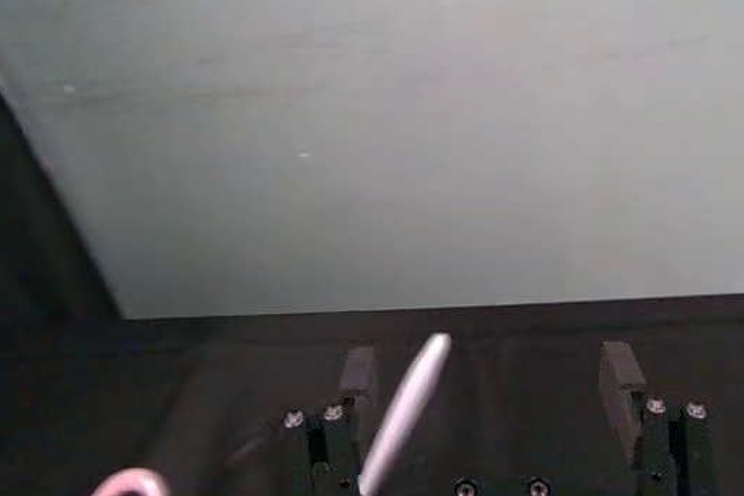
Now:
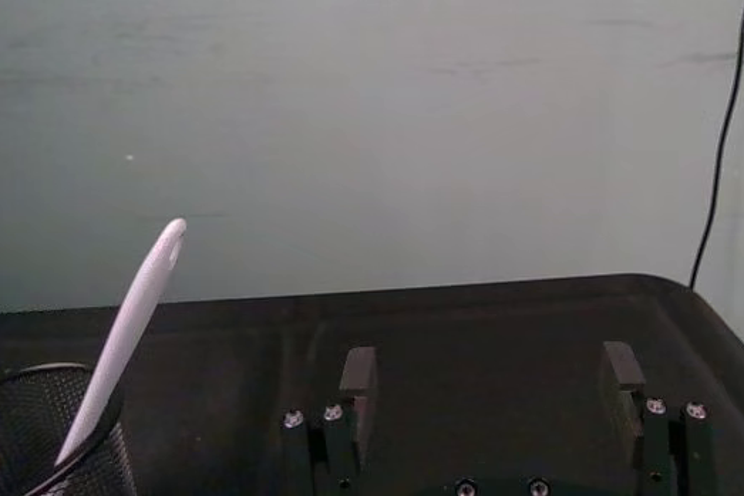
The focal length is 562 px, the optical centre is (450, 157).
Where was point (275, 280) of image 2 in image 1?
[438, 265]
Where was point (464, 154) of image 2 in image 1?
[626, 141]
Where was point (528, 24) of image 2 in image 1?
[699, 1]
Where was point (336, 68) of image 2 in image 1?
[492, 63]
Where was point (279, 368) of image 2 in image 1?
[480, 393]
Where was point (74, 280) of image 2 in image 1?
[264, 264]
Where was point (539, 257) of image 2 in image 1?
[706, 243]
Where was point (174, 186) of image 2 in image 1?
[343, 182]
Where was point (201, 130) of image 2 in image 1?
[365, 129]
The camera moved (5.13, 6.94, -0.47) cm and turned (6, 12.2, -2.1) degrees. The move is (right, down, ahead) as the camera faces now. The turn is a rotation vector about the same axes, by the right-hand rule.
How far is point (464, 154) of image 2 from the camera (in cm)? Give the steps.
Same point in image 1: (626, 141)
Lens distortion: small
Corrected for the turn = (626, 141) rotated by (-6, -12.2, 2.1) degrees = (501, 204)
Parallax in y = 204 - 154 = 50 px
Pixels from centre = 204 - 157 = 47 px
Depth = (focal length * move down - pixels from centre * move ahead) / parallax = (562 * 6.94 - 47 * (-0.47)) / 50 = (3900.28 - (-22.09)) / 50 = 3922.37 / 50 = 78.4 cm
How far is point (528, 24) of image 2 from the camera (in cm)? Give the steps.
Same point in image 1: (699, 1)
Lens distortion: small
Corrected for the turn = (699, 1) rotated by (-6, -12.2, 2.1) degrees = (567, 77)
Parallax in y = 77 - 24 = 53 px
Pixels from centre = 77 - 157 = -80 px
Depth = (focal length * move down - pixels from centre * move ahead) / parallax = (562 * 6.94 - (-80) * (-0.47)) / 53 = (3900.28 - 37.6) / 53 = 3862.68 / 53 = 72.9 cm
